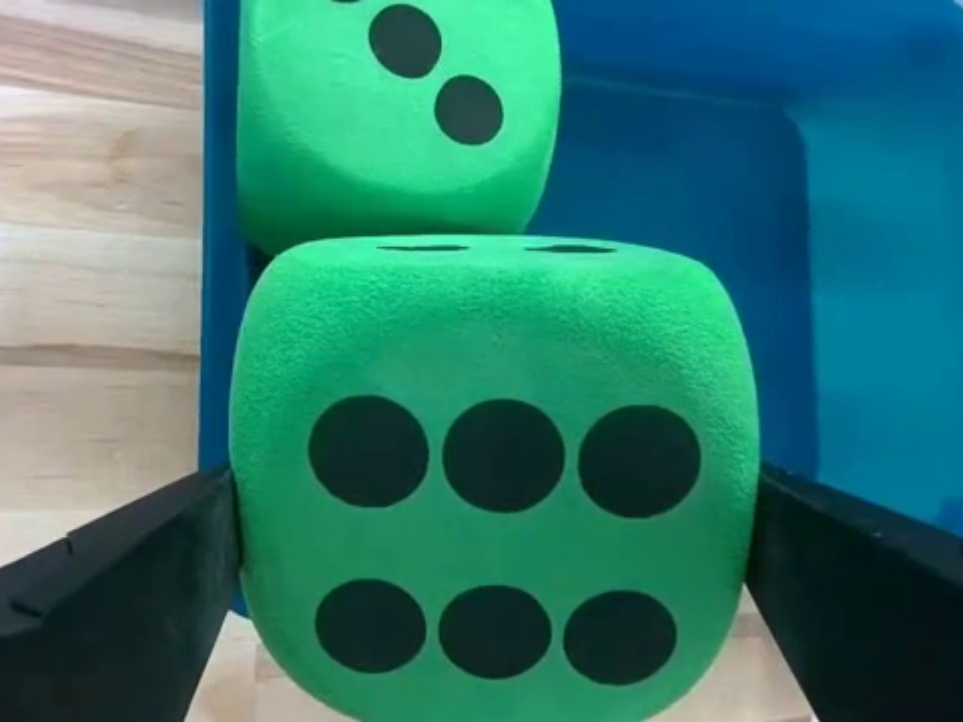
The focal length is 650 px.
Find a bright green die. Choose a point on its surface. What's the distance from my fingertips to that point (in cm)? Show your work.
Where the fingertips would meet: at (491, 480), depth ≈ 11.0 cm
Bright green die: at (496, 510), depth ≈ 9.3 cm
Forward = object depth − fingertip depth = 9.3 − 11.0 = -1.7 cm
Right of the fingertips ≈ -0.1 cm
Down from the fingertips ≈ 0.2 cm
Straight-line distance = √(forward² + right² + down²) = √((-1.7)² + (-0.1)² + 0.2²) = 1.7 cm
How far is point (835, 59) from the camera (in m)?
0.249
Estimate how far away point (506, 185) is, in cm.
15.7
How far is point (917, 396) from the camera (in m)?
0.238
